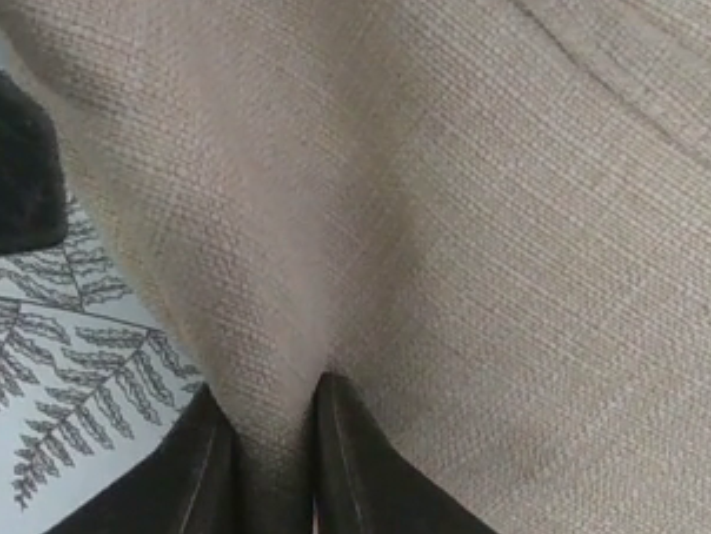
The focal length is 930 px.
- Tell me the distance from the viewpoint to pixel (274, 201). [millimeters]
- about 134 millimeters
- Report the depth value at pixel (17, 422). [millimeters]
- about 161 millimeters
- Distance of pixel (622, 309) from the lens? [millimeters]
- about 145 millimeters
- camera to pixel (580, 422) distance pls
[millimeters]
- about 151 millimeters
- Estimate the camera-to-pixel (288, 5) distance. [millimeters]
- about 134 millimeters
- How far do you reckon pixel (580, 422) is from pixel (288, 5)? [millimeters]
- about 80 millimeters
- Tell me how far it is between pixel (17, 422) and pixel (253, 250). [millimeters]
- about 64 millimeters
